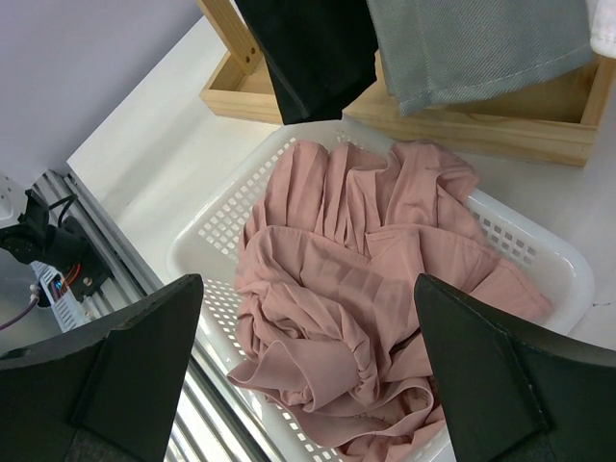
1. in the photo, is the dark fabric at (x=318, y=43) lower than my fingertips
No.
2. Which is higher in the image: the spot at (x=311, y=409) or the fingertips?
The fingertips.
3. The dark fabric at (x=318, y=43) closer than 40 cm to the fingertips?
Yes.
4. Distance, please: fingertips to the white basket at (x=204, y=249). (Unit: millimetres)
307
